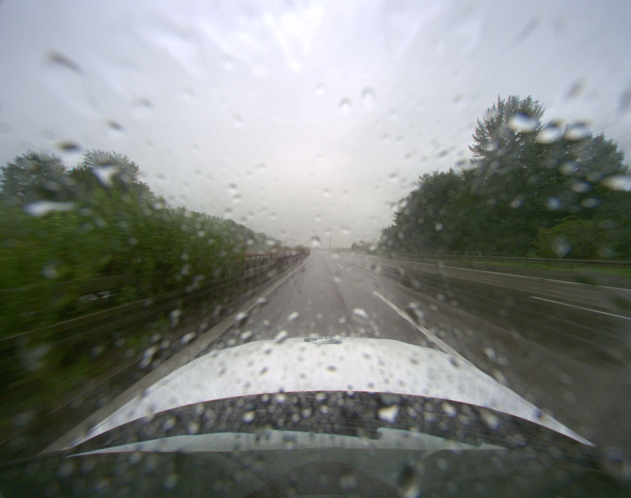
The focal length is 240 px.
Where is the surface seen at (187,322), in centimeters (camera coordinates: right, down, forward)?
(-253, 141, 449)

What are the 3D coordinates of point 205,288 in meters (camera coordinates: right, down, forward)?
(-2.83, 1.00, 5.81)

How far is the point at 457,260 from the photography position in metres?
24.4

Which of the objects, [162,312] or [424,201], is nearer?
[162,312]

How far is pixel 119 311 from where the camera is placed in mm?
3368

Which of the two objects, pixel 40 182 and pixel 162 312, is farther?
pixel 40 182

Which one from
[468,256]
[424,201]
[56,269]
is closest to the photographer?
[56,269]

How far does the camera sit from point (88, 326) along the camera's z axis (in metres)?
2.58

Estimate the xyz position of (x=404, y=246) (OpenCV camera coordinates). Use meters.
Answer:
(18.51, -0.22, 51.36)

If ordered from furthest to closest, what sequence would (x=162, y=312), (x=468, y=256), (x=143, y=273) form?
1. (x=468, y=256)
2. (x=162, y=312)
3. (x=143, y=273)

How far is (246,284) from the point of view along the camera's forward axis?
9357mm

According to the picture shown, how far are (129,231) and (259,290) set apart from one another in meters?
5.21

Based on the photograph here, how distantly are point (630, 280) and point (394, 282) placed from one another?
971 centimetres

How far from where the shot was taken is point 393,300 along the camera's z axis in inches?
268

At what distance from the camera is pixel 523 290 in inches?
328

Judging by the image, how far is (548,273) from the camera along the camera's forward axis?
12.9 m

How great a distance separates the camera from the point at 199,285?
5162 millimetres

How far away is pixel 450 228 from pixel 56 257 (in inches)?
1330

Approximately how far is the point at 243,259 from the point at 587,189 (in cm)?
3633

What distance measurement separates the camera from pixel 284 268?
16.8 meters

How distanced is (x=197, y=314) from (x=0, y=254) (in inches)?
118

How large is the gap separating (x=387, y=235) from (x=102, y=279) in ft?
186

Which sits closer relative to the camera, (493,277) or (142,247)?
(142,247)
